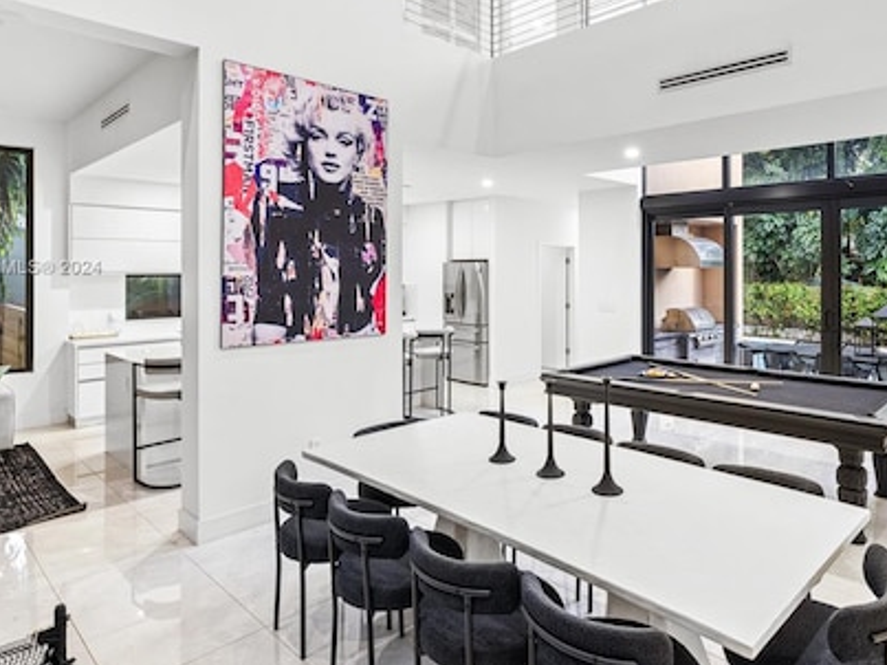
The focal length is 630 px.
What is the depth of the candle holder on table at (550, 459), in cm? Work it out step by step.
Endpoints: (548, 384), (548, 480)
True size ≈ 39.5 cm
Size in the image = 480 − 384 = 96 px
Depth = focal length × true size ÷ size in the image = 630 × 39.5 ÷ 96 = 259.2 cm
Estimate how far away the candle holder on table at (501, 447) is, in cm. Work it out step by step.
Endpoints: (505, 380), (496, 465)
True size ≈ 38.2 cm
Size in the image = √((505 − 496)² + (465 − 380)²) = 85 px
Depth = focal length × true size ÷ size in the image = 630 × 38.2 ÷ 85 = 283.1 cm
